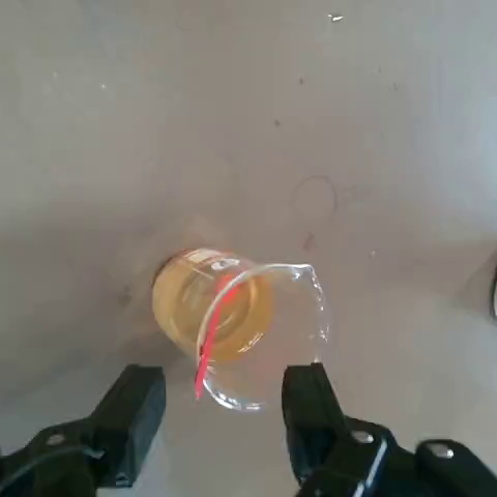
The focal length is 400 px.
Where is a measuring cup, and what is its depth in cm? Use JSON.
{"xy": [244, 318], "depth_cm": 26.7}
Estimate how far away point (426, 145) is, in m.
0.369
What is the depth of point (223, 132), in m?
0.275
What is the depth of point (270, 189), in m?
0.299
